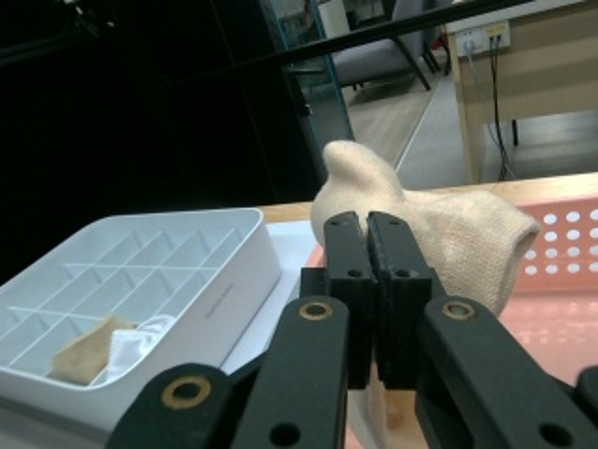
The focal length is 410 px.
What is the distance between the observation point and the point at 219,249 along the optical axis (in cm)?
46.0

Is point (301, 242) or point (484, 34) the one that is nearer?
point (301, 242)

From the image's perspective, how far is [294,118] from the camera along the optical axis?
156.1cm

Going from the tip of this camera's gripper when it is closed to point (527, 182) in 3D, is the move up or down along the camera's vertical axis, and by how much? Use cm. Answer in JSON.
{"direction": "up", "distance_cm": 5.9}

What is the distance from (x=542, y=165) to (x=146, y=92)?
64.19 inches

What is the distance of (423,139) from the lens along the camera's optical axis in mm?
2370

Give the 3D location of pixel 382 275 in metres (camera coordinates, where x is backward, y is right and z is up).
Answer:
(-0.079, 0.016, -0.010)

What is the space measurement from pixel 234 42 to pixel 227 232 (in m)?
1.091

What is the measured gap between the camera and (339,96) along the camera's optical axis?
2.098m

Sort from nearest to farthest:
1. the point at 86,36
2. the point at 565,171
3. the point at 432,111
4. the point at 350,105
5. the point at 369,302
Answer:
the point at 369,302 → the point at 86,36 → the point at 565,171 → the point at 432,111 → the point at 350,105

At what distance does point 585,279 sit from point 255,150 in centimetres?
135.6

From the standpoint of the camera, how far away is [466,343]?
61 mm

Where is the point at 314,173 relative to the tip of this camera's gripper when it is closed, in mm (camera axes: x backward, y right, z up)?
(-1586, 52, 221)

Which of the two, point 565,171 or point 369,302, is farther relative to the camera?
point 565,171

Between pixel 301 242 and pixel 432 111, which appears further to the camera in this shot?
pixel 432 111

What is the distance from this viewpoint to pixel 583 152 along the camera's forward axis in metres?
1.659

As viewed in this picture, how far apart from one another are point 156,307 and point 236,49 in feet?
3.799

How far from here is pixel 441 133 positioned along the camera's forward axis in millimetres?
2345

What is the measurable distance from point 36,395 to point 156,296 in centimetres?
13.6

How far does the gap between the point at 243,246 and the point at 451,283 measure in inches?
11.98

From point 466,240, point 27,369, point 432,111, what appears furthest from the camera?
point 432,111

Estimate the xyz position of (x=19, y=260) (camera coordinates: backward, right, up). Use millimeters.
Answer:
(-1160, -758, -99)

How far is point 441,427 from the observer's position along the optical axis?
67 millimetres

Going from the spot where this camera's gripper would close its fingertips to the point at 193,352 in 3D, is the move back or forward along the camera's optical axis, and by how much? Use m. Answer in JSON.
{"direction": "forward", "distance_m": 0.234}

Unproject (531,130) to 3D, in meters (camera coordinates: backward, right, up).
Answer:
(-1.992, 1.195, 0.485)

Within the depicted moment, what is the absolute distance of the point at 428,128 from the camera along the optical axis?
2491mm

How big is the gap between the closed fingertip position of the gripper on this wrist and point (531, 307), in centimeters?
26.3
